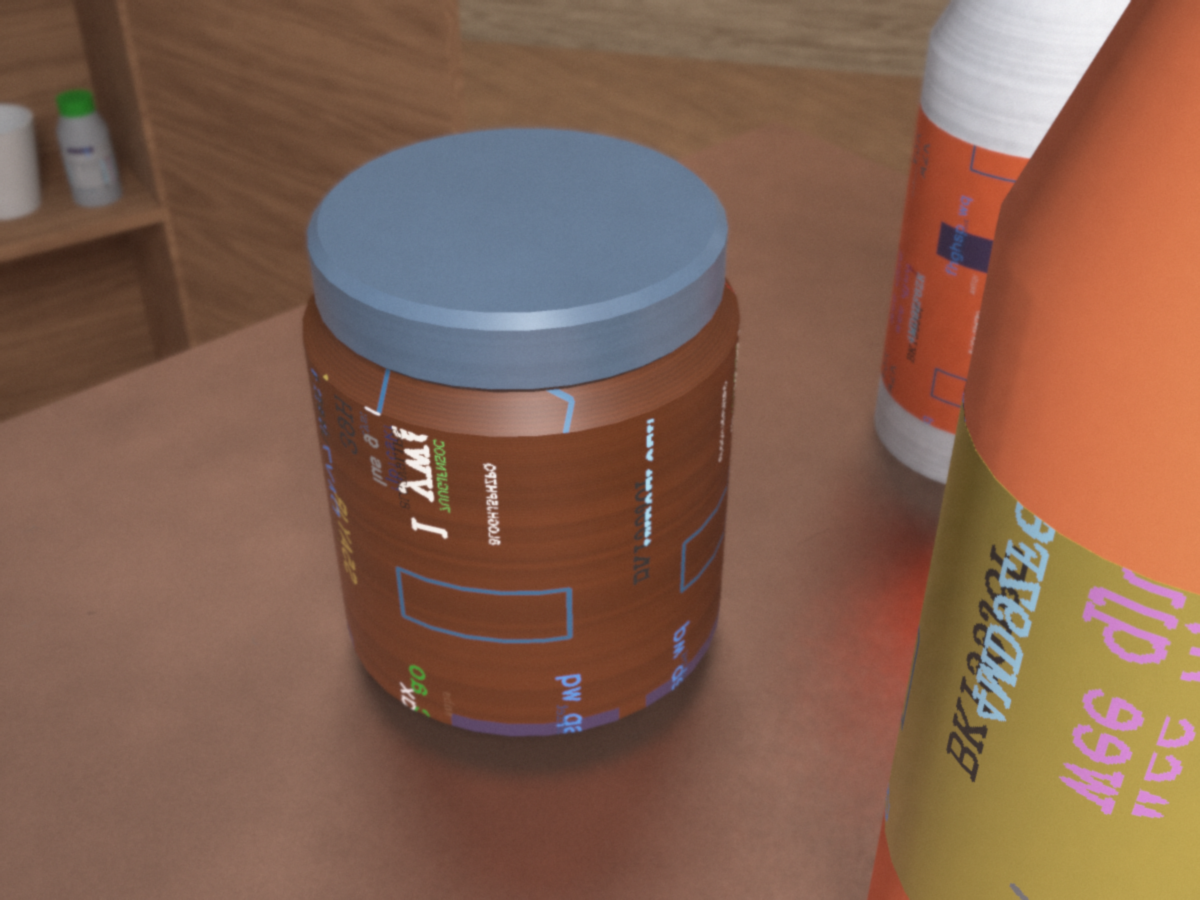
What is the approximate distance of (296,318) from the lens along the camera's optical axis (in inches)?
15.65

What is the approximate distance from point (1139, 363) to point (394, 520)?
5.61 inches

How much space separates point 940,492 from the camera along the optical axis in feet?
1.090

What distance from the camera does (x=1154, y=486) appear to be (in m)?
0.132

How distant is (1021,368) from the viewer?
14.1 cm

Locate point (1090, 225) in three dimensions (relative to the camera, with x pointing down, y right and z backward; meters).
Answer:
(-0.021, 0.047, -0.131)

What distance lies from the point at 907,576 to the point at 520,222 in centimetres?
12.9

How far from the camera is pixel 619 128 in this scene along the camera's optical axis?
2697mm

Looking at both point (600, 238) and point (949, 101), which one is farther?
point (949, 101)

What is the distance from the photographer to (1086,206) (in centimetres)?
13.1

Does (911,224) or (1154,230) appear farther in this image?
(911,224)

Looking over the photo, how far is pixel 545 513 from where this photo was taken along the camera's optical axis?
0.754ft

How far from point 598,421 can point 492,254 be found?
3.3 cm

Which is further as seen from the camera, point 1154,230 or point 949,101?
point 949,101

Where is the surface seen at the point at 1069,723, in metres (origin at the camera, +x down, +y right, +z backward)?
(0.031, 0.053, -0.153)

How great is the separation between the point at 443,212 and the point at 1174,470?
144 mm

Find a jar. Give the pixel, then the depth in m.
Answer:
[524, 422], 0.220 m

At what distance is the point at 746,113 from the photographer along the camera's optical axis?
2755 mm
